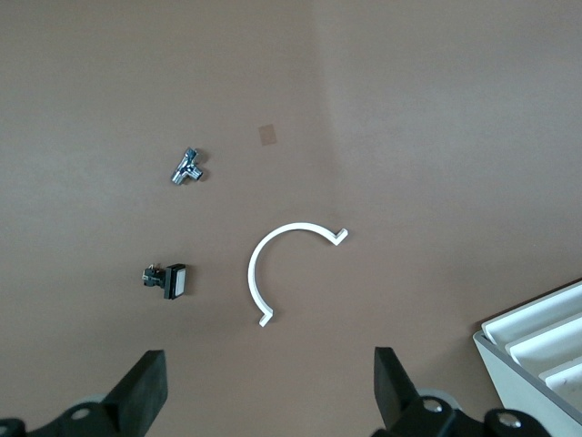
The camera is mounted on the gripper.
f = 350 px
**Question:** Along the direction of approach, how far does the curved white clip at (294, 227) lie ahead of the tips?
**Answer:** 388 millimeters

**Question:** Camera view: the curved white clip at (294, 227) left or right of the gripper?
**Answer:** Right

